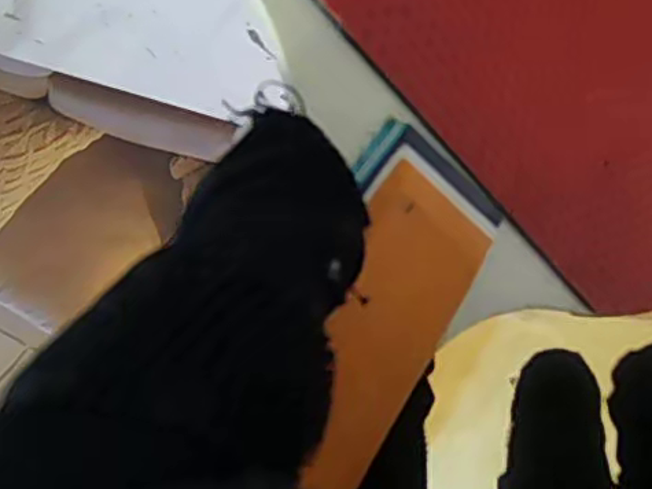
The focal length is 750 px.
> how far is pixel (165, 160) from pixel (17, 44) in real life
Approximately 160mm
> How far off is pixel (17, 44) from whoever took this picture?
Approximately 731mm
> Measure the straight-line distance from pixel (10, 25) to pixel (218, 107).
Approximately 217mm
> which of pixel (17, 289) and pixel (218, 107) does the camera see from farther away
Pixel (17, 289)
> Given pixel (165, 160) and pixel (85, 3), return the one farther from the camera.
Pixel (165, 160)
